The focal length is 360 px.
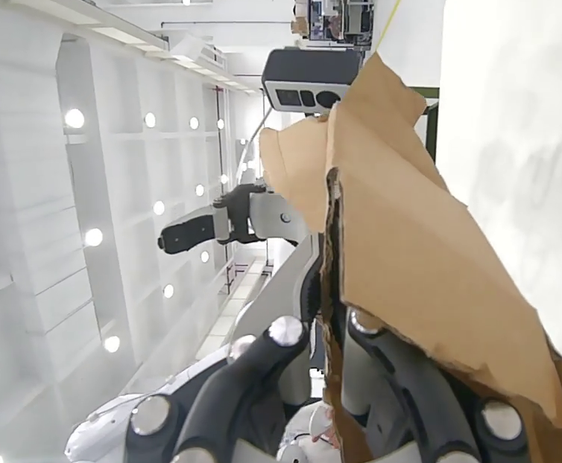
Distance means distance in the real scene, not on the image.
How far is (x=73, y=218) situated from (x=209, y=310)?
299.4 cm

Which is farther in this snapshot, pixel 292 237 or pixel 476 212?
pixel 476 212

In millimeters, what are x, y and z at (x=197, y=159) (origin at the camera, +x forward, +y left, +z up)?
(6982, 1584, 1378)

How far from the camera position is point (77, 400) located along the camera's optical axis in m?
4.708

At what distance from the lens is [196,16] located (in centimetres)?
505.7

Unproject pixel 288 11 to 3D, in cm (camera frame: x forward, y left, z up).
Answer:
(480.4, -6.4, 304.0)

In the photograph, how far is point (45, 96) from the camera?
4329mm

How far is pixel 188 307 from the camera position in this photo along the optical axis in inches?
261.27

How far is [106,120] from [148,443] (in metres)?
5.627

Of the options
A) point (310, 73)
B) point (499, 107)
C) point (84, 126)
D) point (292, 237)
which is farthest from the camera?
point (84, 126)

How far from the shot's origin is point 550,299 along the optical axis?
0.280 m

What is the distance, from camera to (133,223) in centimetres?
557.4

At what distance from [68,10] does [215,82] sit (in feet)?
11.472

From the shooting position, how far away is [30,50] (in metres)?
4.106

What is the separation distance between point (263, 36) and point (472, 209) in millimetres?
5314

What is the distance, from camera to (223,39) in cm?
511.8

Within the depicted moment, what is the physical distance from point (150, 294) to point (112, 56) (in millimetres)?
3450

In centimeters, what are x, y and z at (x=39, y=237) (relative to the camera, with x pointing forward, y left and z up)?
(428.1, 266.6, -5.2)

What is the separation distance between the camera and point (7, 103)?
3942 millimetres

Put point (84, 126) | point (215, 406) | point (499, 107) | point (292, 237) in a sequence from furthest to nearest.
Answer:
1. point (84, 126)
2. point (499, 107)
3. point (292, 237)
4. point (215, 406)

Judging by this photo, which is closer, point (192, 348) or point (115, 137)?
point (115, 137)

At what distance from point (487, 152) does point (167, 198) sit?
20.576 feet

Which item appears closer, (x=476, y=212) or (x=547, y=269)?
(x=547, y=269)
